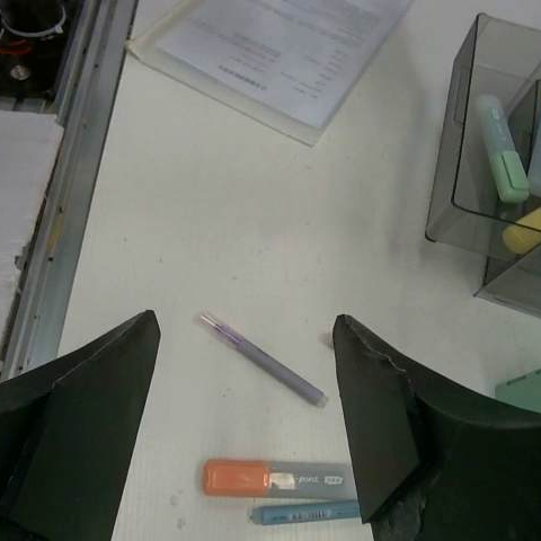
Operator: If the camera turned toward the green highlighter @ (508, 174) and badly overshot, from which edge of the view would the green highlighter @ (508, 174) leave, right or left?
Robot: left
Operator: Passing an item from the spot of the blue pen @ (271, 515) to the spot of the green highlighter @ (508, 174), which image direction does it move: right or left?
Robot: right
